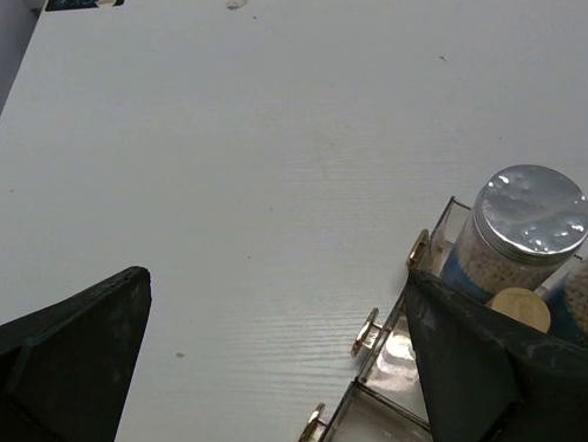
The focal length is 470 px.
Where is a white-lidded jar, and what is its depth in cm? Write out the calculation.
Position in the image: (530, 221)
Edges: (471, 211), (564, 262)
Size in pixels = √((564 - 471)² + (262 - 211)²) = 106 px
Physical size ≈ 5.3 cm
Distance from the camera = focal length × physical size / size in pixels = 470 × 5.3 / 106 = 23.5 cm
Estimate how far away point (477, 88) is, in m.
0.484
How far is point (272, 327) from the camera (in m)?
0.385
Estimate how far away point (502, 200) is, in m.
0.249
